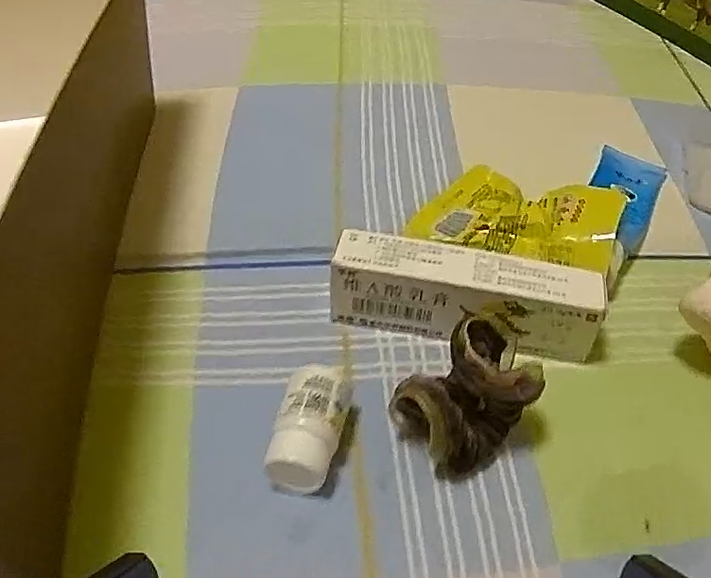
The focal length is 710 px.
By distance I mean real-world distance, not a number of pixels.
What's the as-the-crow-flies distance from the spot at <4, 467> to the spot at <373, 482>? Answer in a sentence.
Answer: Between the spot at <4, 467> and the spot at <373, 482>, the distance is 0.143 meters.
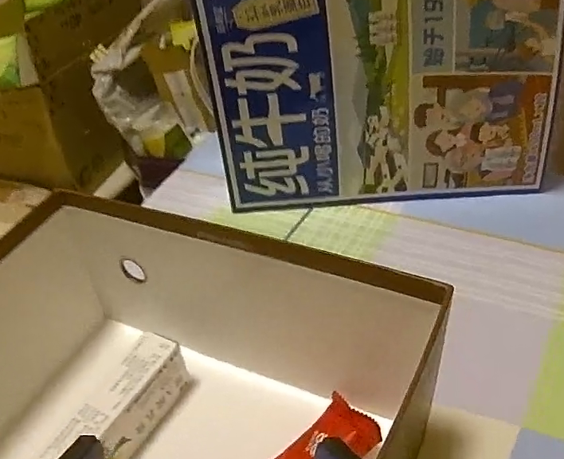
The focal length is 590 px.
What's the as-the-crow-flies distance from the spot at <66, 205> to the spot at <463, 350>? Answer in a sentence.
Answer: Between the spot at <66, 205> and the spot at <463, 350>, the distance is 0.267 meters.
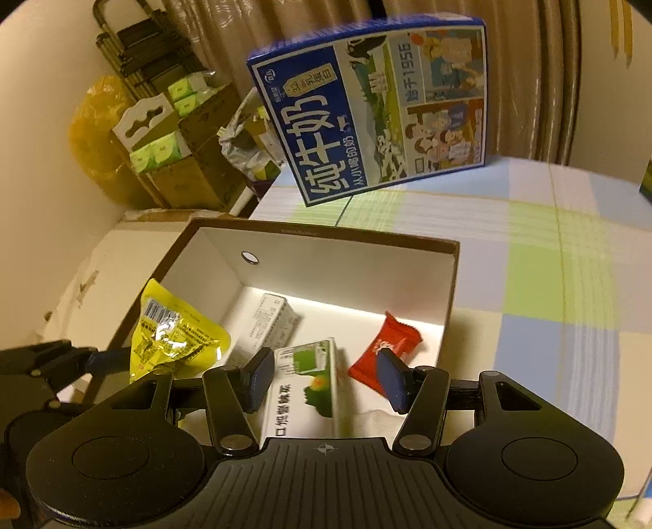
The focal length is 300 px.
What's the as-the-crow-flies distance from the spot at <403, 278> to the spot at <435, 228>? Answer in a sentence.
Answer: Between the spot at <403, 278> and the spot at <435, 228>, the distance is 0.146 meters.
